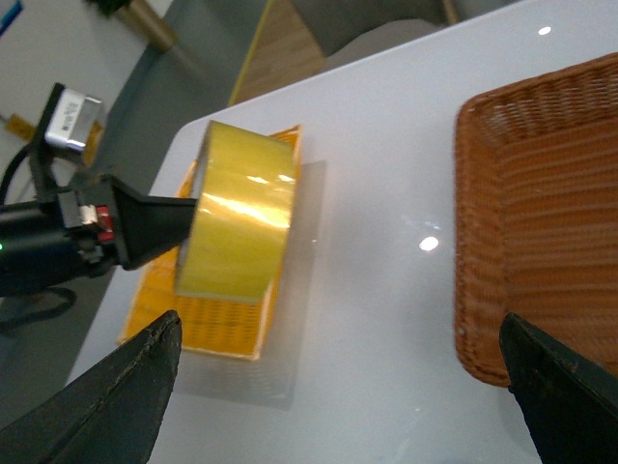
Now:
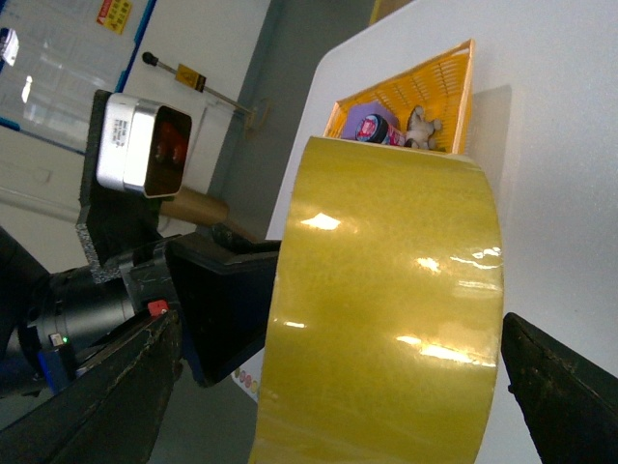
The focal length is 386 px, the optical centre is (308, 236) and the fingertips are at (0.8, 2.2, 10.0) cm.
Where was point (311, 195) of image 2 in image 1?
[218, 146]
